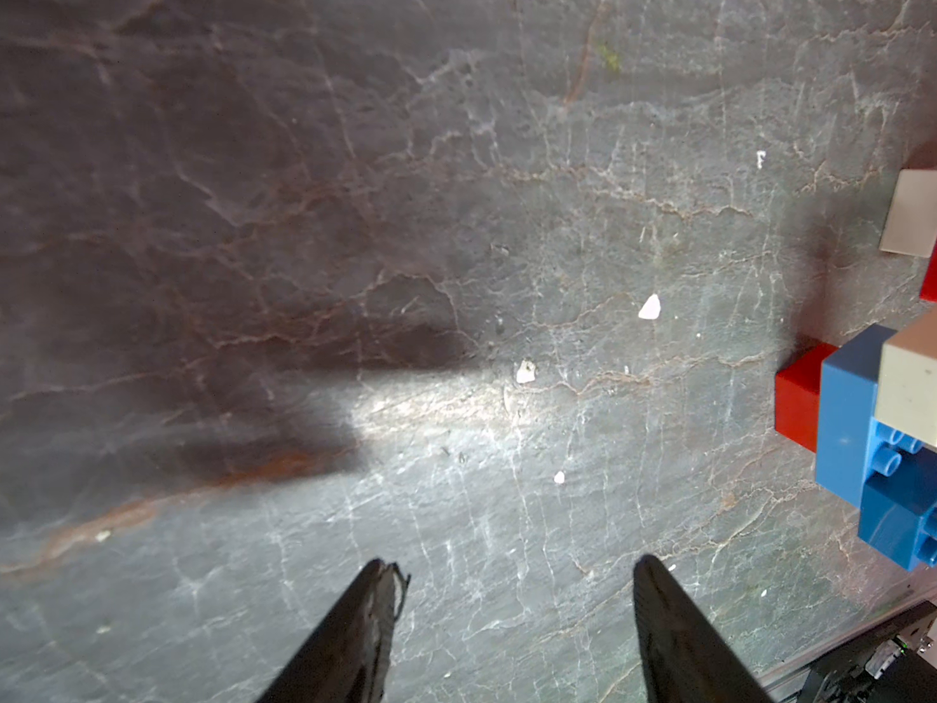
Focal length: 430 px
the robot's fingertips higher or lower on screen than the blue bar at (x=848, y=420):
lower
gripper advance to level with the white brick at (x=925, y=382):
5.2 cm
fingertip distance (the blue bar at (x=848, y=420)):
14.8 cm
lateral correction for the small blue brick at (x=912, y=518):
right
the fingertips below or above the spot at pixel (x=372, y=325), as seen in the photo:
below
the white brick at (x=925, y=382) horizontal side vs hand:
right
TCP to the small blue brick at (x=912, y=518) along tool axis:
5.1 cm
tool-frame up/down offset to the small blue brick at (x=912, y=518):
4.0 cm down
